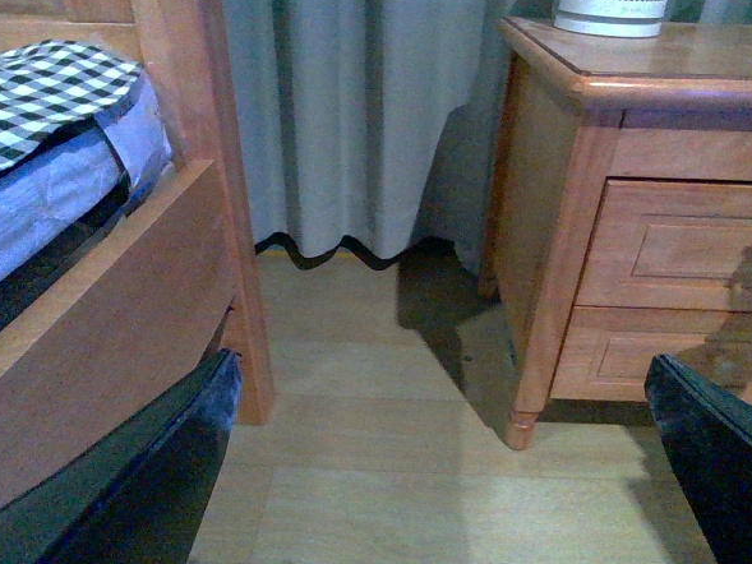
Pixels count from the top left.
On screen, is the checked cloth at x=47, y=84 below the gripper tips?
No.

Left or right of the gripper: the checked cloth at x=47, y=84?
Left, that's it.

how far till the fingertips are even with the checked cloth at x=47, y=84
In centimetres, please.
About 30.6 cm.

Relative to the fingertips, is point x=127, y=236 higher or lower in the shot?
In the shot, point x=127, y=236 appears higher than the fingertips.

